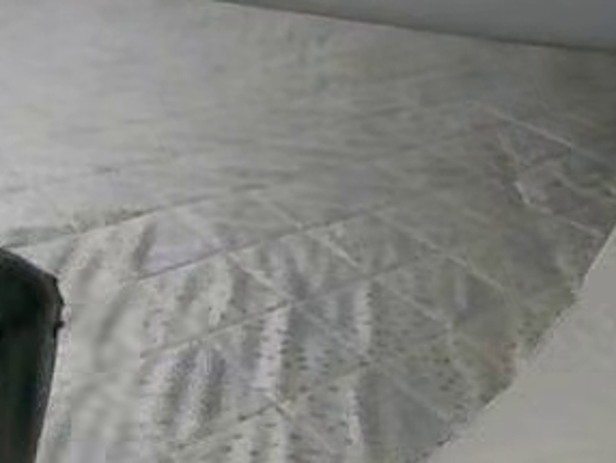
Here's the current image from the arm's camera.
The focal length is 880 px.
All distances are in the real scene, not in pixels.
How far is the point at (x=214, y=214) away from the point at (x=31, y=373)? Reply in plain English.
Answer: The direct distance between the point at (x=214, y=214) and the point at (x=31, y=373) works out to 30.7 inches.
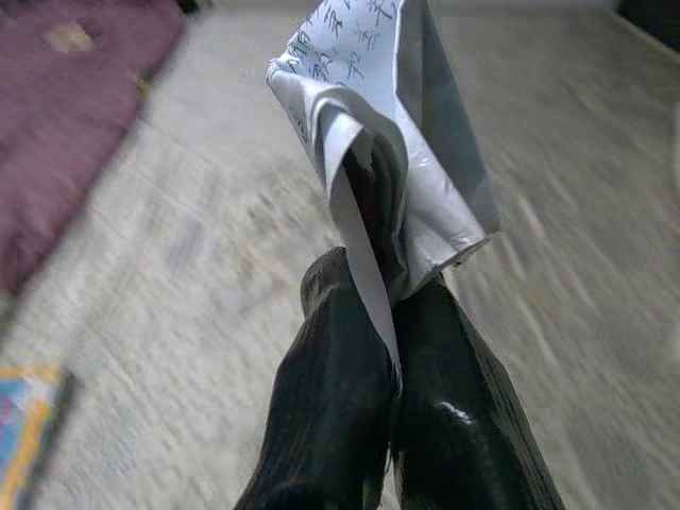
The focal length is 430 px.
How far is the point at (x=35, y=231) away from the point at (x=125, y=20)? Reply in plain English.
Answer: The direct distance between the point at (x=35, y=231) and the point at (x=125, y=20) works out to 28.7 inches.
